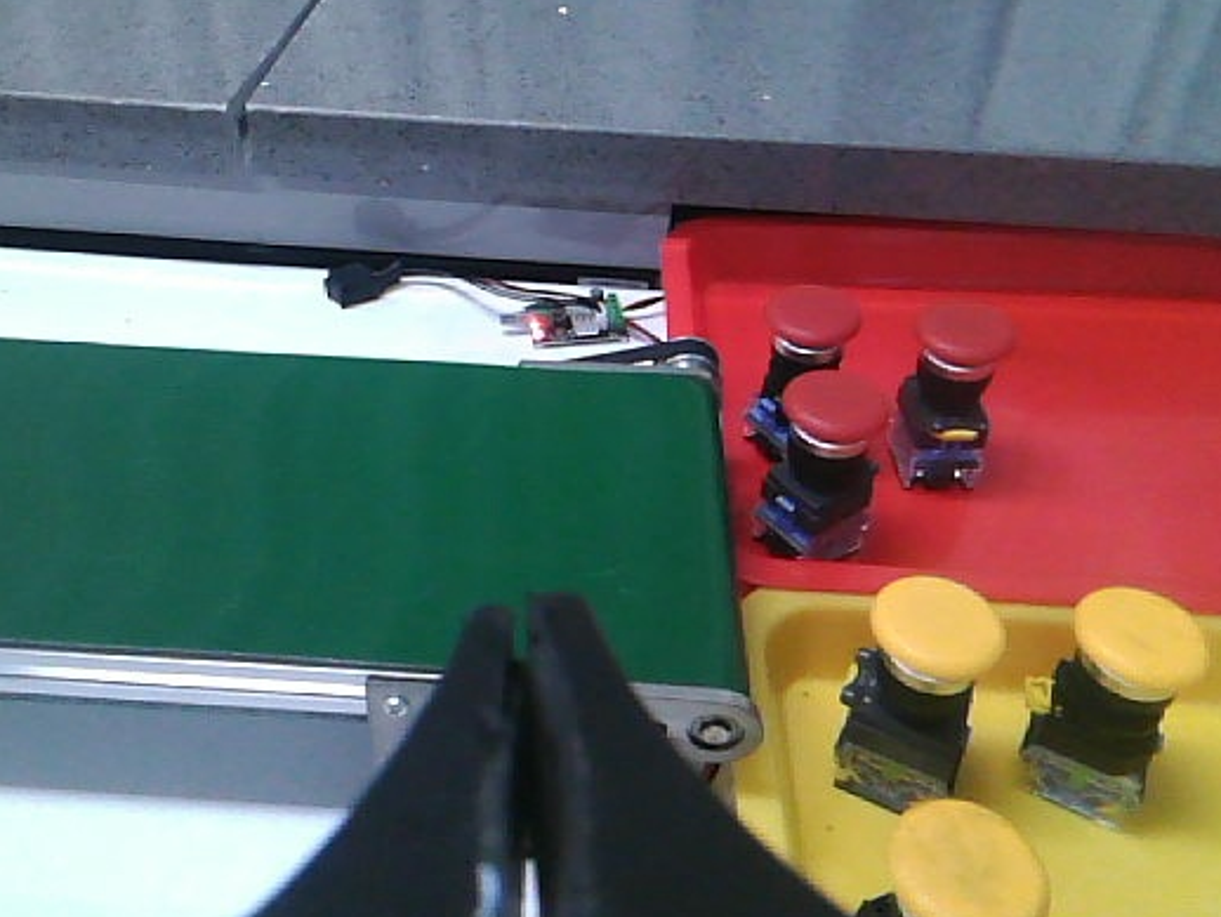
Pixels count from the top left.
Viewed in portrait after an anticlockwise quarter-turn, does the red button at (812, 314) lie toward the bottom or top?
Answer: Top
Were both items moved onto the same ray from the camera without changing their distances, which would be the occluded one, the red button at (812, 314) or the yellow button at (969, 880)?
Answer: The red button
Of the statements the red button at (812, 314) is nearer or the yellow button at (969, 880) is nearer, regarding closeness to the lens, which one is an error?
Answer: The red button is nearer
